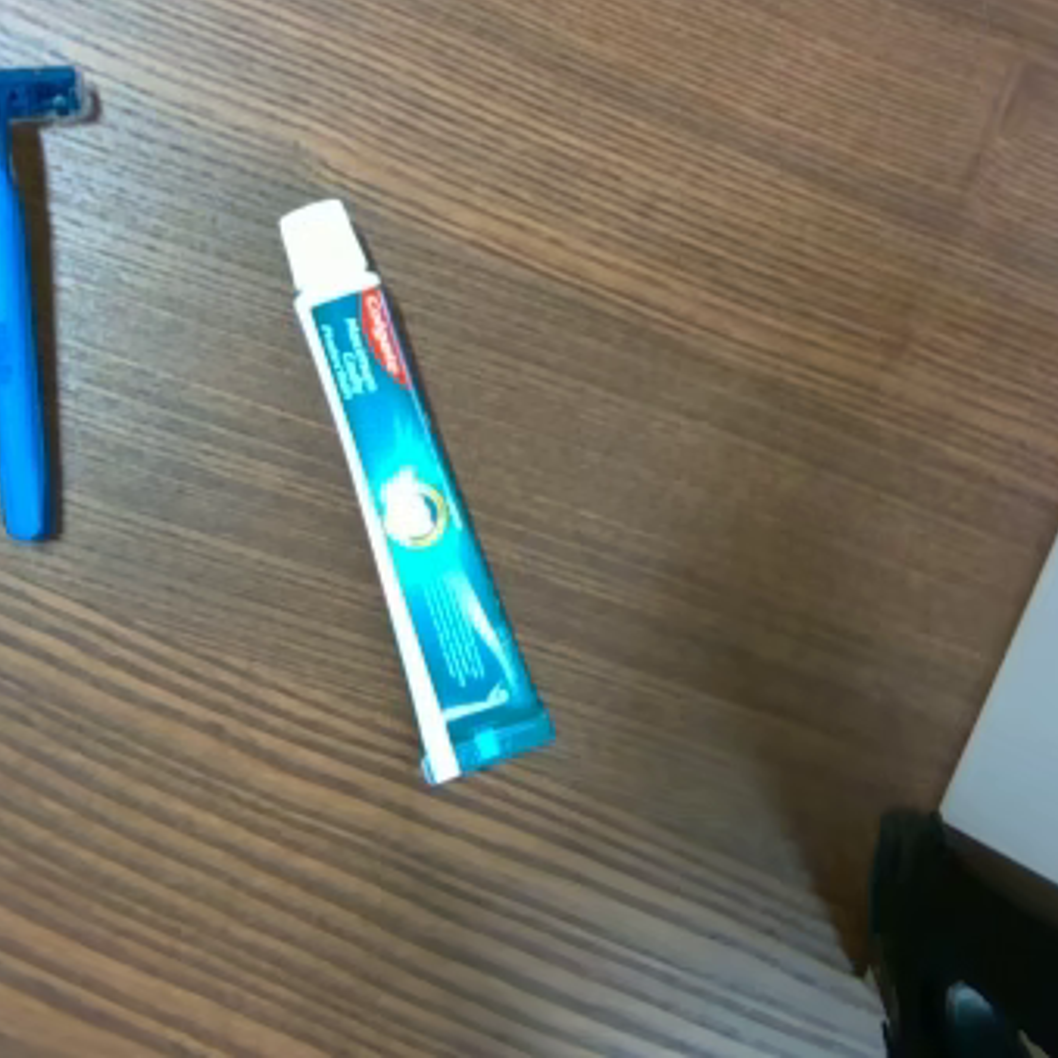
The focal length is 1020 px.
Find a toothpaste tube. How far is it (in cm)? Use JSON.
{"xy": [482, 716], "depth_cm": 25.4}
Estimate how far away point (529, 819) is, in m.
0.263
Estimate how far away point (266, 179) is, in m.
0.251
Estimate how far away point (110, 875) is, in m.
0.260
